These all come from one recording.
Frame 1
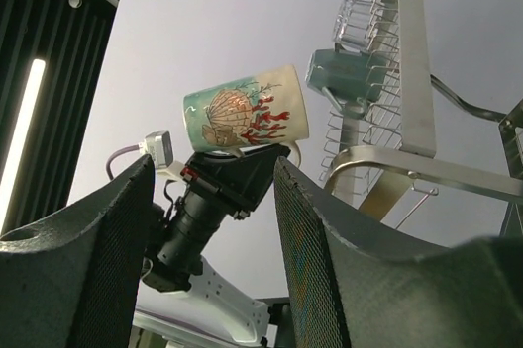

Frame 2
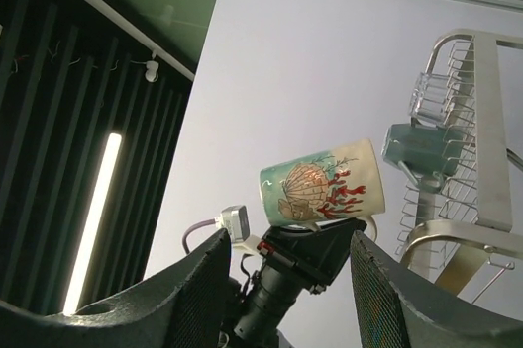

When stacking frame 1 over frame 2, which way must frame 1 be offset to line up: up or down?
Down.
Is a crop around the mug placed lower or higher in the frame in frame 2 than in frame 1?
Lower.
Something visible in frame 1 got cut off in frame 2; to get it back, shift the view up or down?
Down.
